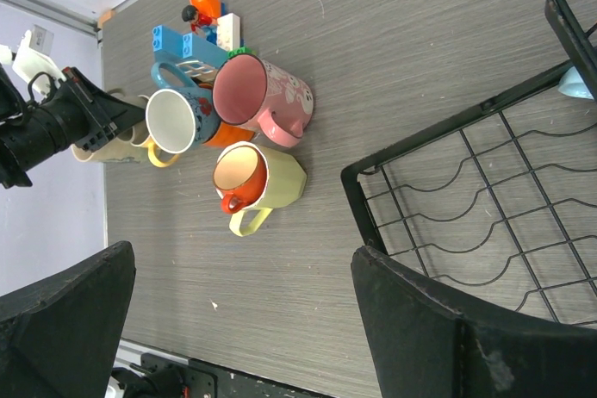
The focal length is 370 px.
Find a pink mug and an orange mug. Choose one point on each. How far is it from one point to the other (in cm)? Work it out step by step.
Pink mug: at (263, 97), depth ≈ 42.3 cm
Orange mug: at (239, 171), depth ≈ 44.2 cm
Offset across the image ≈ 8.6 cm
Depth offset = 44.2 - 42.3 = 1.9 cm
Total distance = sqrt(offset across the image^2 + depth offset^2) = sqrt(8.6^2 + 1.9^2) = 8.8 cm
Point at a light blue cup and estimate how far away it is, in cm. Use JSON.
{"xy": [182, 117], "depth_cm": 48.5}
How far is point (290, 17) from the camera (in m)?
0.537
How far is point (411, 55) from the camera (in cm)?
43.5
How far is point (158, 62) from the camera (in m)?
0.482
